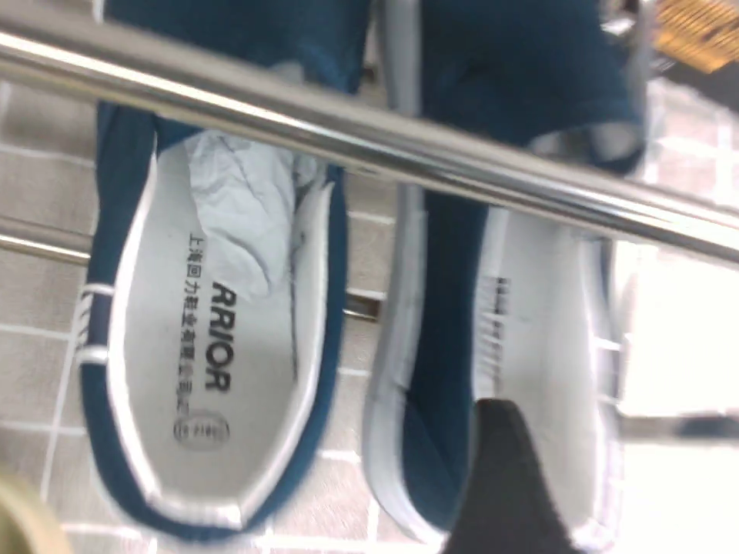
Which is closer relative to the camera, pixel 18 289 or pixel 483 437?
pixel 483 437

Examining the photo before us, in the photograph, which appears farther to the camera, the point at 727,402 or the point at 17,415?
the point at 727,402

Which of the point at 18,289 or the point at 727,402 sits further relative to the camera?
the point at 727,402

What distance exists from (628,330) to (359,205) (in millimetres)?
159

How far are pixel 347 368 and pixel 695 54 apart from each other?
0.853 ft

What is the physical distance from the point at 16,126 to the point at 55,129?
0.053 ft

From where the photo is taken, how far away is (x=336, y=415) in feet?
1.067

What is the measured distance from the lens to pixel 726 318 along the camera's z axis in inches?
15.58

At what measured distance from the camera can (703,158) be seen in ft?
1.348

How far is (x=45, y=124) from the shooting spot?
31.4cm

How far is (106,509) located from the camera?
0.292 metres

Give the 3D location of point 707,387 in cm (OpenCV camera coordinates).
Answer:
(18.3, 6.0, 38.4)

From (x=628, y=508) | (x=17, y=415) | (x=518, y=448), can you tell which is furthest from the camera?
(x=628, y=508)

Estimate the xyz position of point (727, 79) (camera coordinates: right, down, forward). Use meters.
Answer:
(0.202, -0.112, 0.403)

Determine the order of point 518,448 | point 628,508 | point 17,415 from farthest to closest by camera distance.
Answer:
1. point 628,508
2. point 17,415
3. point 518,448

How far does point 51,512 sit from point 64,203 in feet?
0.430

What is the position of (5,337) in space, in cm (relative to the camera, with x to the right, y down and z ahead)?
(-15.3, 2.6, 29.2)

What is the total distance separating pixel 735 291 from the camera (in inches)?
15.78

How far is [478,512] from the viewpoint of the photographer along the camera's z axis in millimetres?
82

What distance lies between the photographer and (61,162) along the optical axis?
312 millimetres

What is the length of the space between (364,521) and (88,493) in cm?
12.1

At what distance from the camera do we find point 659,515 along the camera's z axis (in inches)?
14.27

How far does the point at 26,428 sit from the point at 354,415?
5.58 inches
